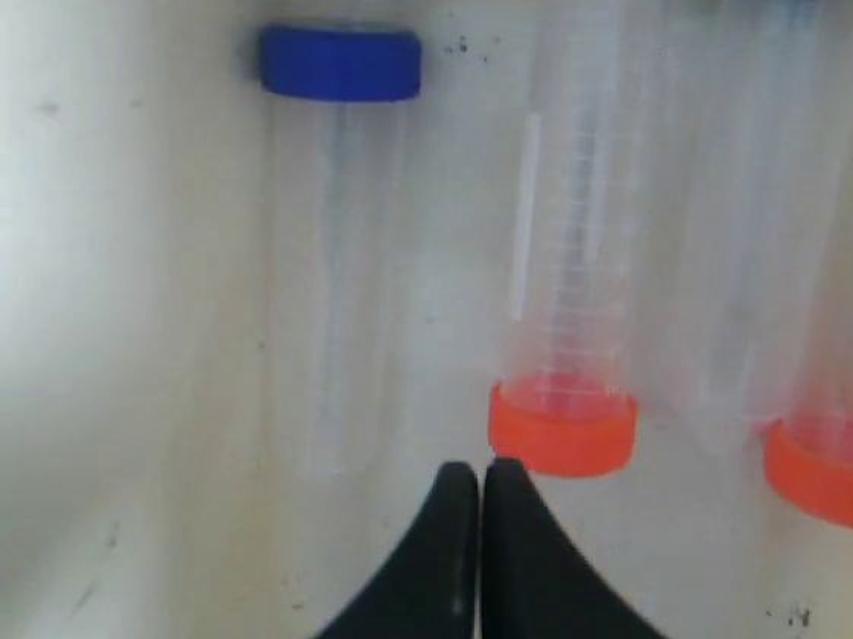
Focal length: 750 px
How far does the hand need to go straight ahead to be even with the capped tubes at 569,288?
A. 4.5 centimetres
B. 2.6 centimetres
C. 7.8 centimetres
C

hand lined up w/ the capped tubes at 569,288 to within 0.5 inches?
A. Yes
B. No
B

